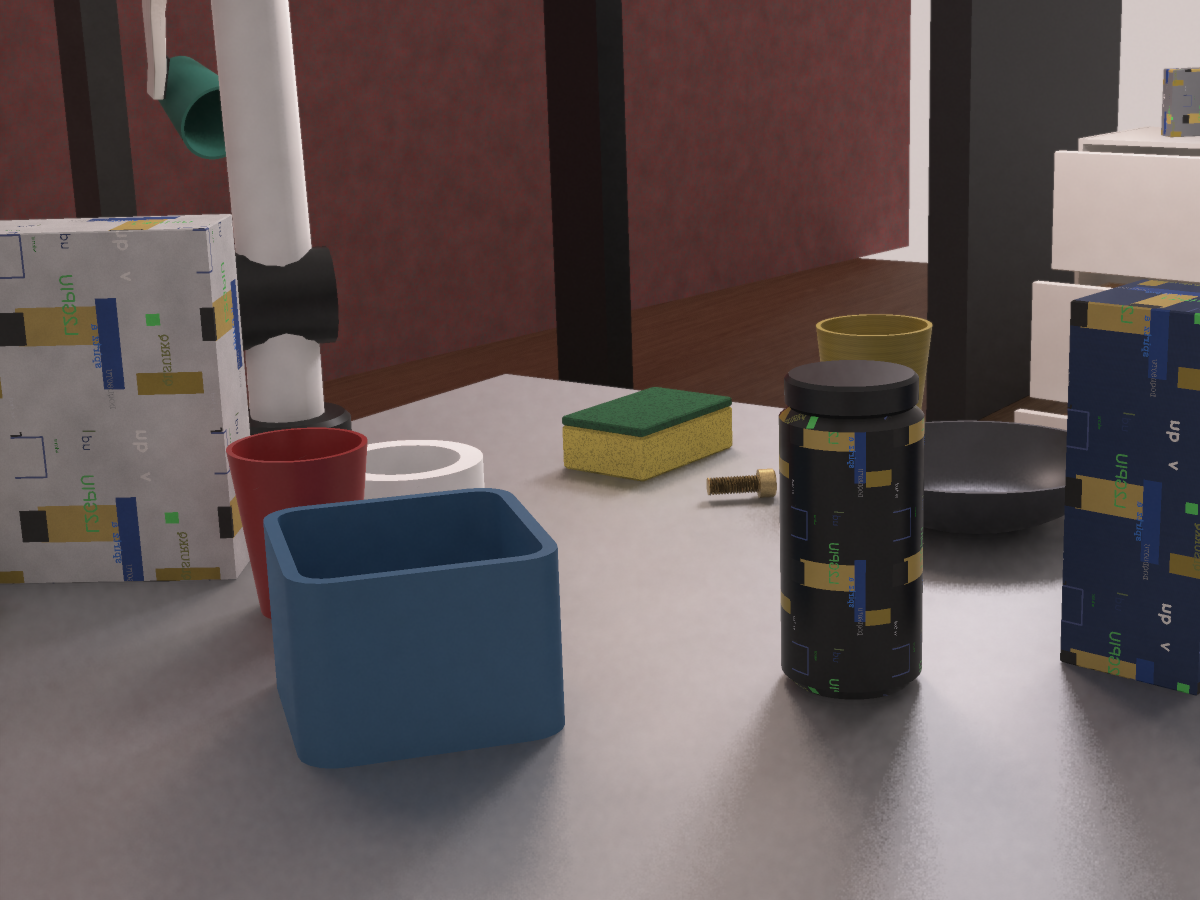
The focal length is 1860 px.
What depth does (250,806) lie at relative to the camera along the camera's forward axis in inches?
30.82

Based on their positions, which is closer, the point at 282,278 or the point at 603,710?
the point at 603,710

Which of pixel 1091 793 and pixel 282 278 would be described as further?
pixel 282 278

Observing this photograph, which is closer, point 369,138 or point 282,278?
point 282,278

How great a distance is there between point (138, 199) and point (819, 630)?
3.43 metres

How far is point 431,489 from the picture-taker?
3.912ft

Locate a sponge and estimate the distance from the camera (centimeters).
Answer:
(647, 433), 124.6 centimeters

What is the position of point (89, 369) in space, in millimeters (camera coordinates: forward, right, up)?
(1049, -288, 45)

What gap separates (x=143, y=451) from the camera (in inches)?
41.73

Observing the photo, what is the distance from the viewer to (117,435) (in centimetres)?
105.8

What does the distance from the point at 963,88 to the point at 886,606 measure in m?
2.99

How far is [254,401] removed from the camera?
1.31 m

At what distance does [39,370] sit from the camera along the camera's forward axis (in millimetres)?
1050

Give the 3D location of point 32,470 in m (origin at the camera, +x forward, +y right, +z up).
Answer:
(1.066, -0.325, -0.012)

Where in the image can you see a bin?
(414, 627)

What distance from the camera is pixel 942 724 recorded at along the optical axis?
84.1 centimetres

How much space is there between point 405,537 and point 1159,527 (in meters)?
0.36

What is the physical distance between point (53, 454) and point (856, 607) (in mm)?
482

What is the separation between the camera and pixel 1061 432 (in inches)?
46.91
